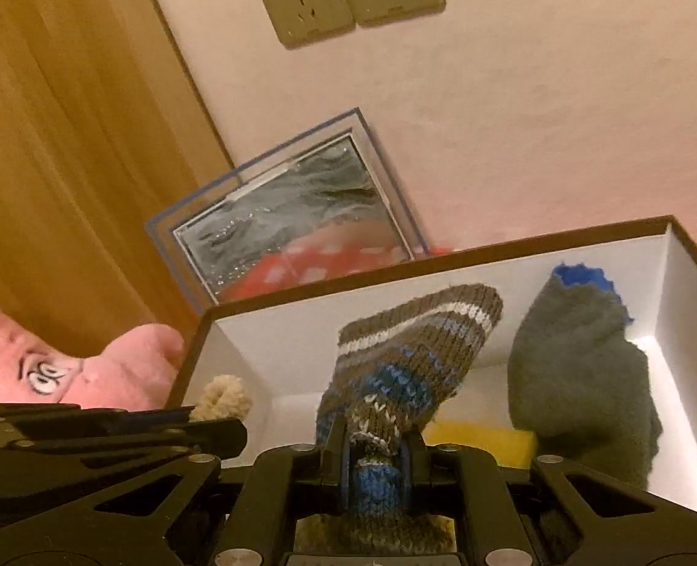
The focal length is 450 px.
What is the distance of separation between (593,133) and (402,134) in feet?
0.593

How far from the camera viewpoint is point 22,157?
32.6 centimetres

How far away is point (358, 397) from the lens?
12.8 cm

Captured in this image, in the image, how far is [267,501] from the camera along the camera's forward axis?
0.232 feet

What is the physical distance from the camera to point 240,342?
35.5 cm

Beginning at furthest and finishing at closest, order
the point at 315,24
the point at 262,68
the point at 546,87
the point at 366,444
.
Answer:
the point at 262,68, the point at 315,24, the point at 546,87, the point at 366,444

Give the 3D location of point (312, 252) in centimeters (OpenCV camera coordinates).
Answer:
(-3.3, -2.8, 42.0)

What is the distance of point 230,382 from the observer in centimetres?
22.4

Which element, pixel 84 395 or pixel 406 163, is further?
pixel 406 163

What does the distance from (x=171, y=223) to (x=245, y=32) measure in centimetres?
21.7

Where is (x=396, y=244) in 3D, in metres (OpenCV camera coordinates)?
(0.046, -0.037, 0.441)

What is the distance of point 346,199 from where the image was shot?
0.421 metres

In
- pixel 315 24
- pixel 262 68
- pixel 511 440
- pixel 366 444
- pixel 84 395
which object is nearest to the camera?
pixel 366 444

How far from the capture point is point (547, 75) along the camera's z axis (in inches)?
12.94

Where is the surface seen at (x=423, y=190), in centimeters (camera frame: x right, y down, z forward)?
(7.6, -9.6, 46.5)

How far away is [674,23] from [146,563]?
0.410 meters

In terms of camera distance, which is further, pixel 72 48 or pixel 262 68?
pixel 262 68

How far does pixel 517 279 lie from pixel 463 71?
19.6cm

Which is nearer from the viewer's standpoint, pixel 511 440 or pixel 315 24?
pixel 511 440

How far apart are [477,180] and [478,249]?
17.0 centimetres

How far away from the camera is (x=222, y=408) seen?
0.695 feet

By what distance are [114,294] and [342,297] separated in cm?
25.7

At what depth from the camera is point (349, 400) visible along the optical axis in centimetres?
13.2
